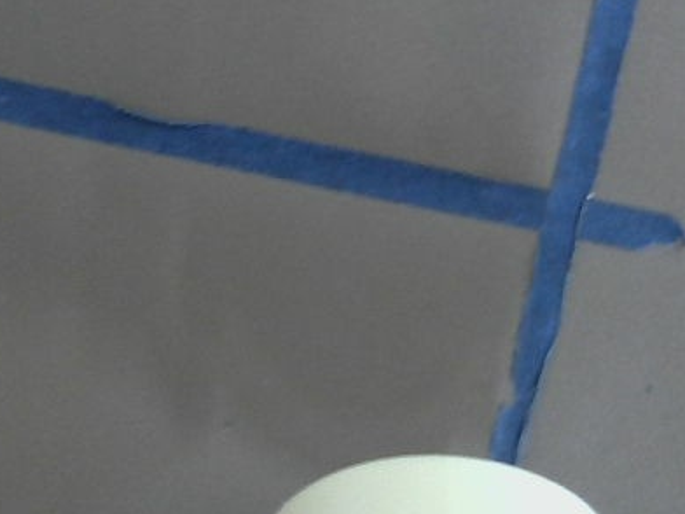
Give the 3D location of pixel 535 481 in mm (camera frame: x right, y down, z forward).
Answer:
(28, 32, 119)

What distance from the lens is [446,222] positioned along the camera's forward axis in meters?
0.188

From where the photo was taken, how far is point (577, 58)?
0.599ft

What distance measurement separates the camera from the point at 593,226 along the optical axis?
187mm

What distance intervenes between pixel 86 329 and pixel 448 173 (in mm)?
93

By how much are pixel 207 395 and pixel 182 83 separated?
7.4 centimetres

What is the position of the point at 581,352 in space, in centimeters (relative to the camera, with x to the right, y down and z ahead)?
(5.6, 2.2, 19.1)

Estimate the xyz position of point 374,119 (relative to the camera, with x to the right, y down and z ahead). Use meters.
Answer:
(0.007, -0.032, 0.186)

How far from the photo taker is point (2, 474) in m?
0.203

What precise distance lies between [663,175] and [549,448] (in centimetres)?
7.0

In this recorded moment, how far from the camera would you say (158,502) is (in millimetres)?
203

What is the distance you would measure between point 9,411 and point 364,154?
0.105m

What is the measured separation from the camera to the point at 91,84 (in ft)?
0.614

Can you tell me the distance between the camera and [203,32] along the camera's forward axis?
0.184 meters

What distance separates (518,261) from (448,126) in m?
0.035

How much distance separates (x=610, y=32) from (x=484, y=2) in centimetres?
3.0

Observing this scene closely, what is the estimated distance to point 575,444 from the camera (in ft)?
0.638

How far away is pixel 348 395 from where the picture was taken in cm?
19.5
